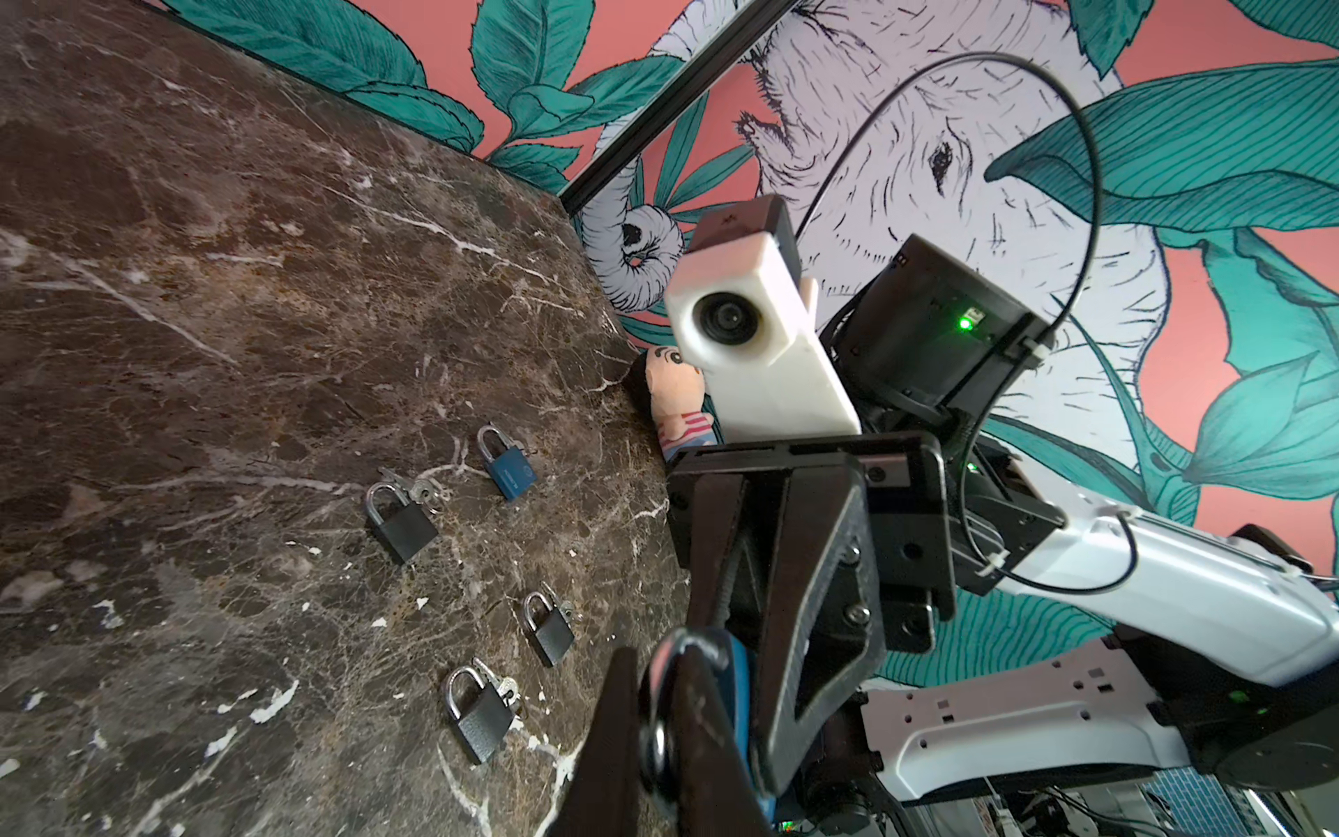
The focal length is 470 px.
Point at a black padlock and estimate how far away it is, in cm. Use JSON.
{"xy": [406, 530], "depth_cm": 31.0}
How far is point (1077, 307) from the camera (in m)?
0.561
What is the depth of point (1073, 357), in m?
0.568
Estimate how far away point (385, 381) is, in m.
0.362
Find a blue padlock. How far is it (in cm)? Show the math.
Location: (509, 469)
Opposite edges: (482, 427), (524, 491)
Span in pixels = √((524 − 482)² + (491 − 427)²) = 77 px
Physical span ≈ 6.6 cm
Depth = focal length × physical span ÷ span in pixels = 470 × 6.6 ÷ 77 = 40.3 cm
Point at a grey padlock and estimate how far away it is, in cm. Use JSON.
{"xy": [551, 632], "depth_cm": 36.5}
